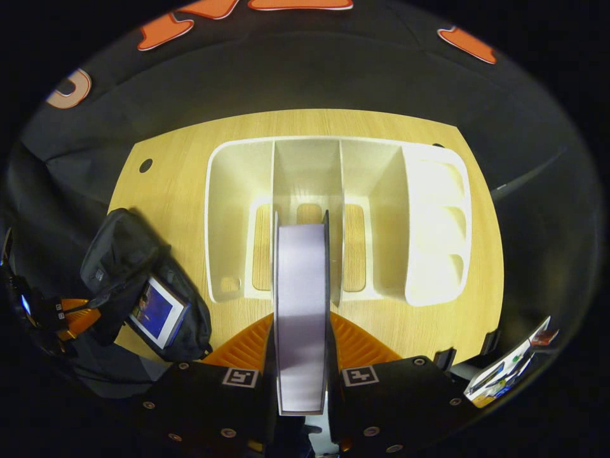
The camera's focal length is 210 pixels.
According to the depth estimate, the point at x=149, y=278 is 32cm from the camera.
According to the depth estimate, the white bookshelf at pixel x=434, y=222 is 22cm from the camera.
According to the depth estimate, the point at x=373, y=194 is 35cm from the camera.
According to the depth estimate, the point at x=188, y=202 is 42cm from the camera.
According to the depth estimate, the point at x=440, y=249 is 21cm from the camera.
